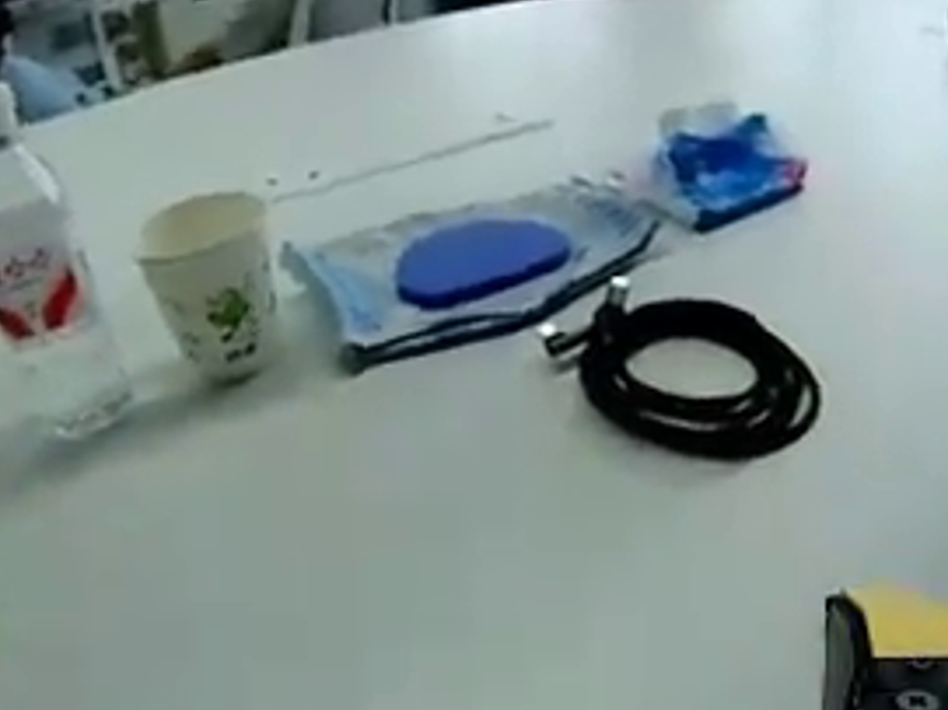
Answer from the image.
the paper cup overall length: 0.097 m
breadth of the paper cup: 0.059 m
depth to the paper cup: 0.336 m
